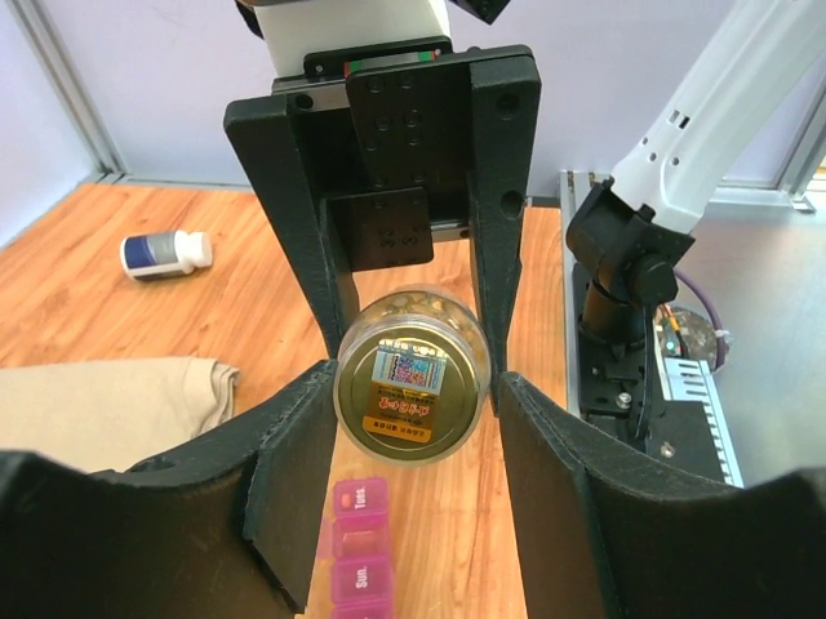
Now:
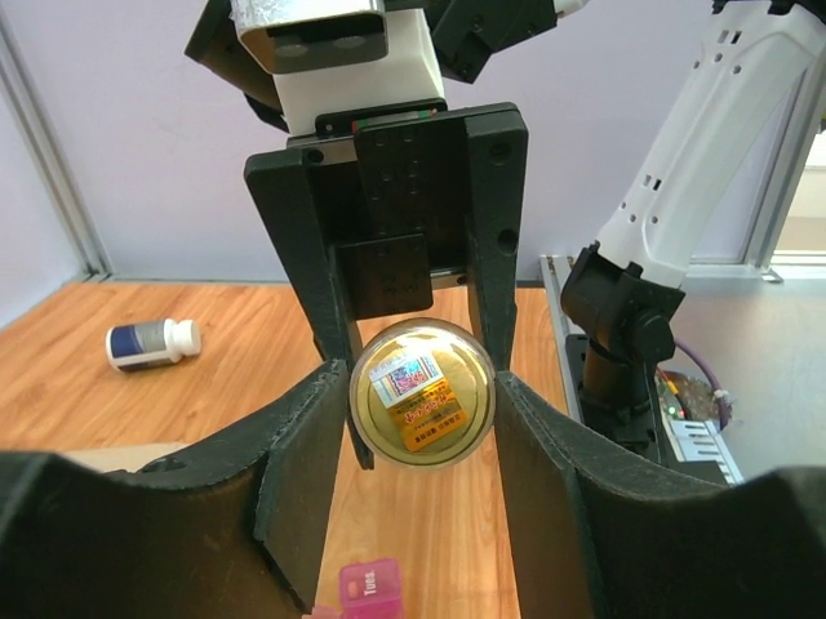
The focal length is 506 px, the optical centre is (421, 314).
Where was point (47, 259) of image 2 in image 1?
[59, 158]
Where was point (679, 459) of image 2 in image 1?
[666, 398]
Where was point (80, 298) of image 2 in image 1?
[96, 200]
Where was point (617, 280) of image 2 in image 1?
[627, 221]
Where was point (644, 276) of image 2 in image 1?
[655, 220]
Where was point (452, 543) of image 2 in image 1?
[439, 464]
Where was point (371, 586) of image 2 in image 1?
[361, 500]
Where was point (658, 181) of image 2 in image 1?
[686, 118]
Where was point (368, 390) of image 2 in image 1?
moved
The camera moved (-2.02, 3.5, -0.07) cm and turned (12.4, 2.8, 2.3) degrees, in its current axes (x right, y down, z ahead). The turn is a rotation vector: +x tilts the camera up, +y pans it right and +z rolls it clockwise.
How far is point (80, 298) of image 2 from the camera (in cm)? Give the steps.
In image 1: (96, 200)
Lens distortion: small
With the camera's turn undone = (96, 200) rotated by (-12.4, -2.8, -2.3) degrees = (66, 323)
Shift in y = 323 − 298 = 25 px
Pixels from centre = 323 − 314 = 9 px
Depth = (focal length × move down − pixels from centre × move ahead) / shift = (506 × 3.5 − 9 × (-0.07)) / 25 = (1771 − (-0.63)) / 25 = 1771.63 / 25 = 70.9 cm
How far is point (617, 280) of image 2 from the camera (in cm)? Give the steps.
In image 1: (627, 221)
Lens distortion: small
With the camera's turn undone = (627, 221) rotated by (-12.4, -2.8, -2.3) degrees = (594, 325)
Shift in y = 325 − 280 = 45 px
Pixels from centre = 325 − 314 = 11 px
Depth = (focal length × move down − pixels from centre × move ahead) / shift = (506 × 3.5 − 11 × (-0.07)) / 45 = (1771 − (-0.77)) / 45 = 1771.77 / 45 = 39.4 cm
